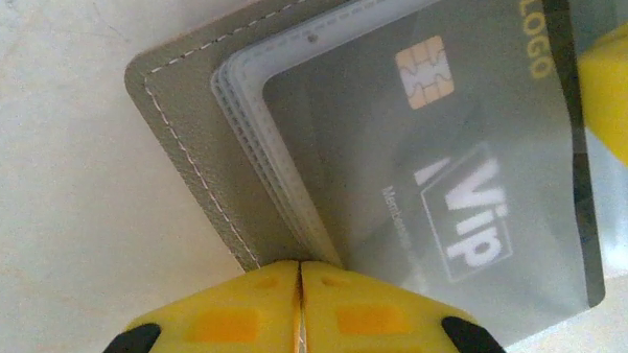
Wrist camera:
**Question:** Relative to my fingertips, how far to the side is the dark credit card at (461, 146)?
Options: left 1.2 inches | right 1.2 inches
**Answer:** right 1.2 inches

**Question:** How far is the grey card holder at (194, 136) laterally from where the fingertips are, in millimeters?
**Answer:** left 20 millimeters

